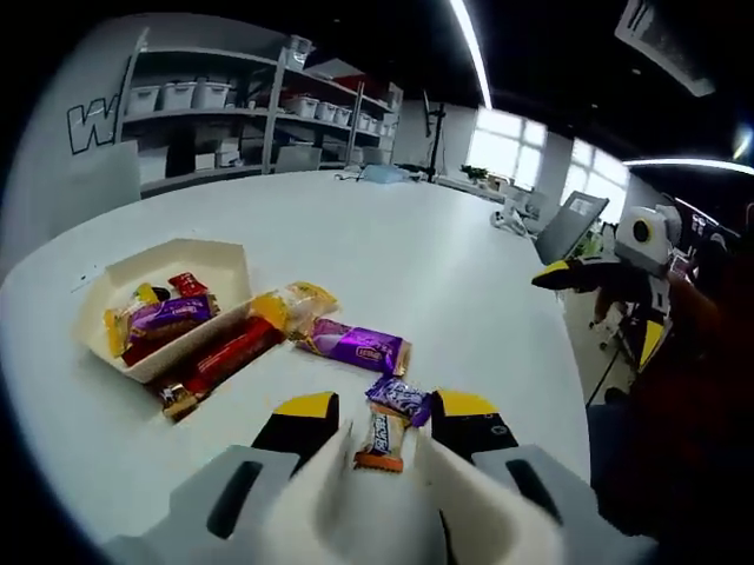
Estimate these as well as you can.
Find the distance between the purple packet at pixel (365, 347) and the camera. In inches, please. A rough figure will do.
7 in, roughly.

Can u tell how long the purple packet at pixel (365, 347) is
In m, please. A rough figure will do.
It comes to about 0.08 m.

